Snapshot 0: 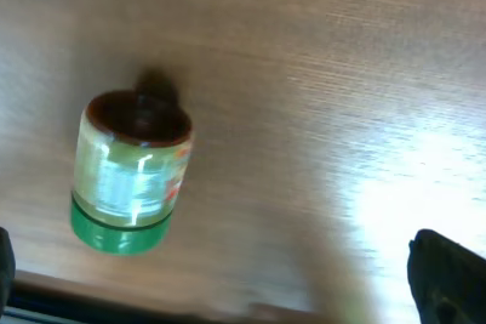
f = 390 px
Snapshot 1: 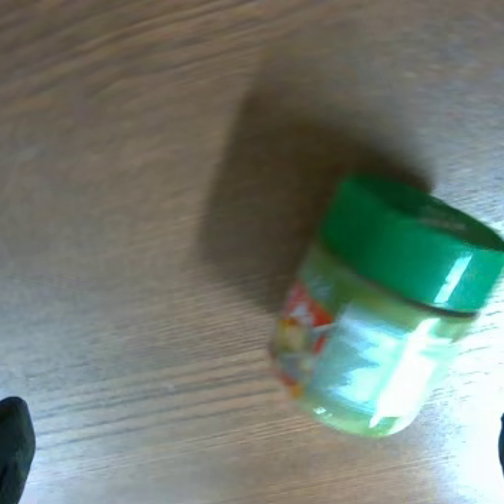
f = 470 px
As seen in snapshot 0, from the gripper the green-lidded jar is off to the left.
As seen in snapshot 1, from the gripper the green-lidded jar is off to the right.
